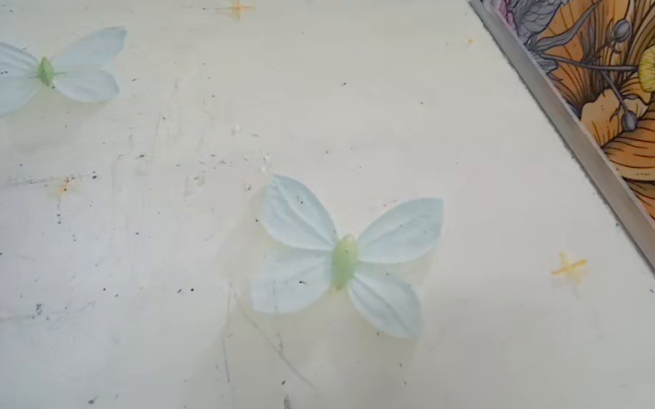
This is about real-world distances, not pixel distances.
How far does the point at [9, 165] sit from the point at [346, 15]?
25.8 centimeters
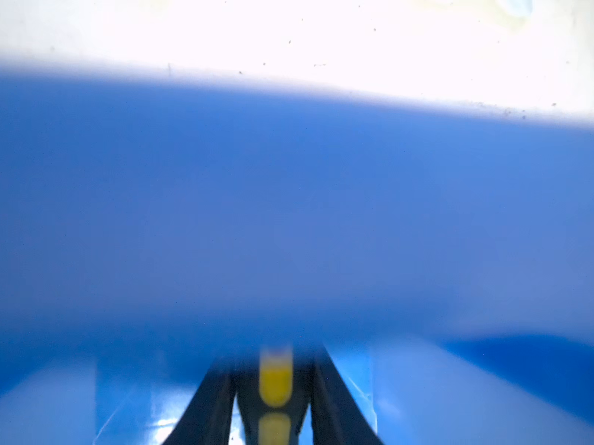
How far does the point at [494, 137] sit from the point at [446, 132]?
3.4 centimeters
